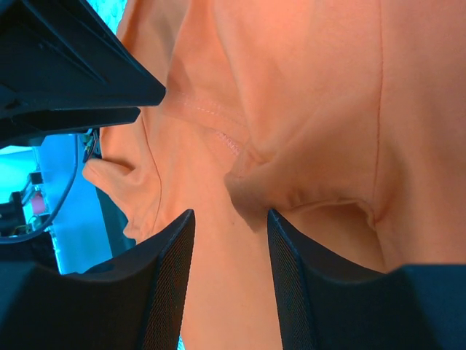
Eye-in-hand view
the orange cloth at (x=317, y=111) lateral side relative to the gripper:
Right.
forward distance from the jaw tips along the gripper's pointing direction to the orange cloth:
4 centimeters.
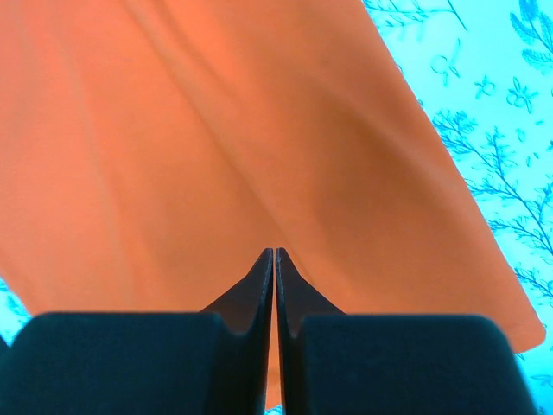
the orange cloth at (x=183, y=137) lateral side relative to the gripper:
Left.
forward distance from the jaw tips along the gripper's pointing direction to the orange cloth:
9 centimeters.
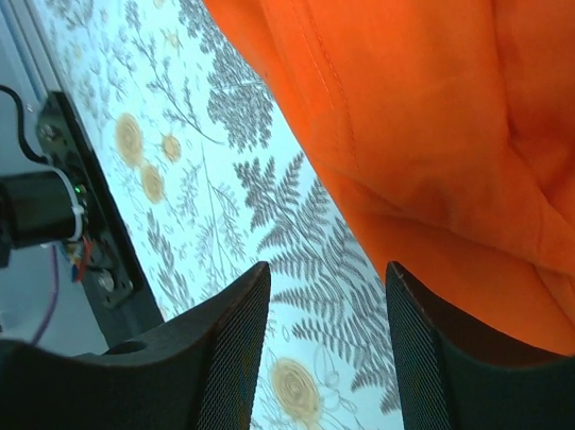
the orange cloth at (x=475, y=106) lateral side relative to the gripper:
Right.
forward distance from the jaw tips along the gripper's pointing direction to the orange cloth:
3 centimeters.
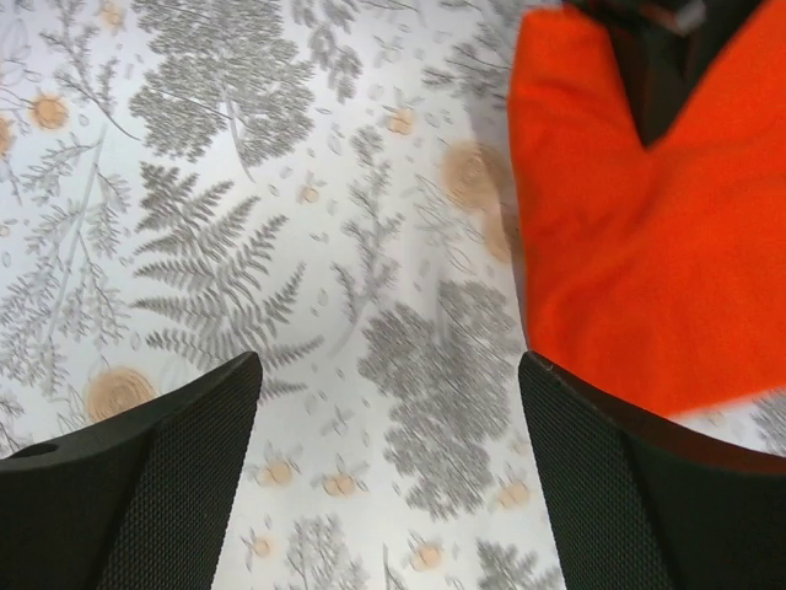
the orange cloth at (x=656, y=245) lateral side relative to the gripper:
Right.
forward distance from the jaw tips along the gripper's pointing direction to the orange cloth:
11 centimeters.
